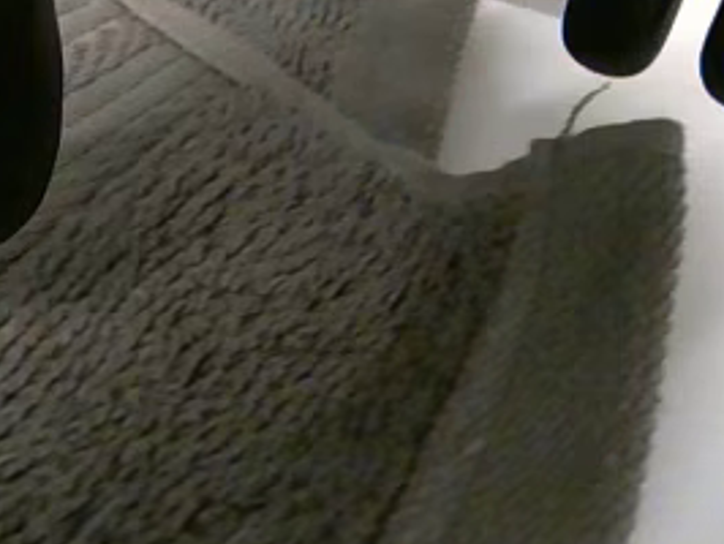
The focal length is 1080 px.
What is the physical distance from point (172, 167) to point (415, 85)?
0.050 metres

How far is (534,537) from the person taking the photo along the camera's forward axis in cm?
13.4

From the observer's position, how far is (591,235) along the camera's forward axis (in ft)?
0.566

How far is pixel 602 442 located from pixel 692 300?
3.6 cm

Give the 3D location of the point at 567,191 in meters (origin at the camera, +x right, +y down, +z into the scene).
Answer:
(0.034, -0.013, 0.178)

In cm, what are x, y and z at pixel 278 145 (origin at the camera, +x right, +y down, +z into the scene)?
(-1.2, -1.9, 16.1)

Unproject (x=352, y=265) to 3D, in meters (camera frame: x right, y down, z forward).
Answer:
(-0.001, -0.001, 0.151)

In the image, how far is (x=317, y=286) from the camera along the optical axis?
0.482 ft

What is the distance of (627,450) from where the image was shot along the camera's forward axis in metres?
0.148

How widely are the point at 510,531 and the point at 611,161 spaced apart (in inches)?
3.05

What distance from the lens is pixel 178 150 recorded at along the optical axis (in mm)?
156

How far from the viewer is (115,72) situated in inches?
6.39

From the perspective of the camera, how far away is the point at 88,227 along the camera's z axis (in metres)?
0.144

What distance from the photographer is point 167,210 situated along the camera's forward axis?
0.149 meters

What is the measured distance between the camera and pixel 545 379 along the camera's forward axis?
15.1 cm

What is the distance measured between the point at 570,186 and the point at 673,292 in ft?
0.079
